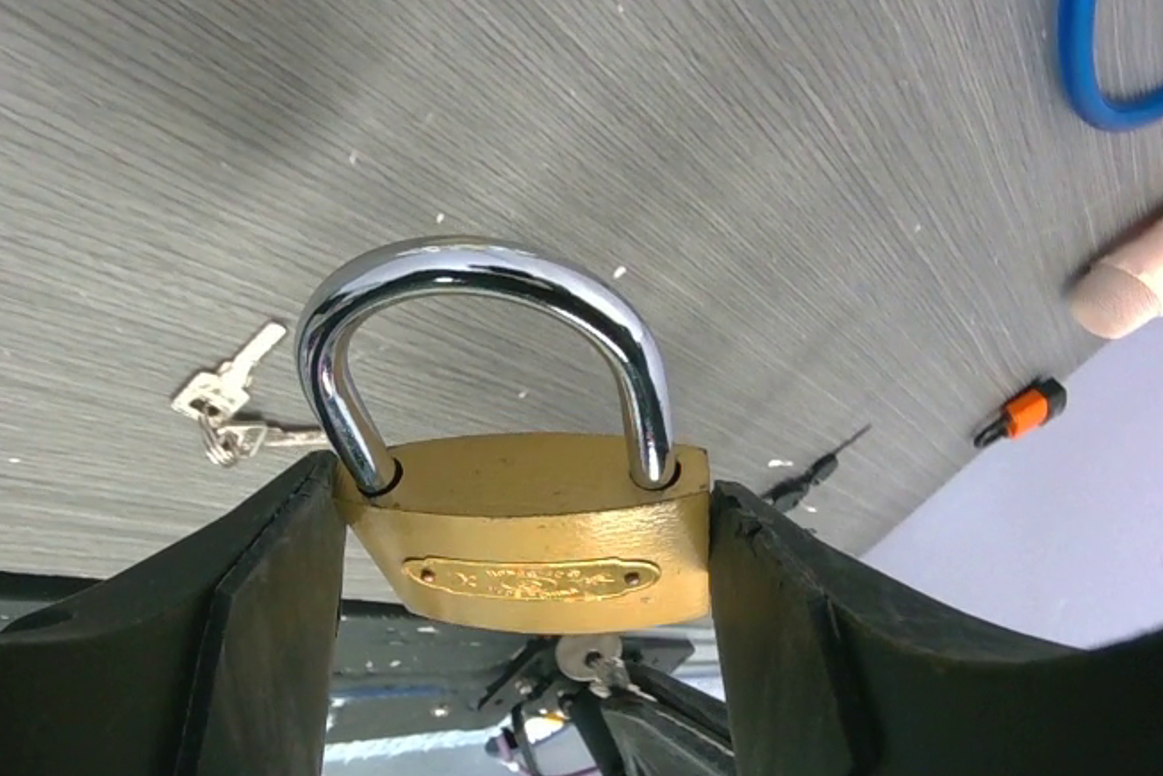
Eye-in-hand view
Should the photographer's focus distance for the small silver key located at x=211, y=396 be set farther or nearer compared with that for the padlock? Farther.
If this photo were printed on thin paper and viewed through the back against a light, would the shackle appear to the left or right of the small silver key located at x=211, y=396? Left.
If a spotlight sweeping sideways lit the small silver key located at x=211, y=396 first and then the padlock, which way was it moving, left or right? Right.
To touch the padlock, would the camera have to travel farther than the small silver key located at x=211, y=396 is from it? No.
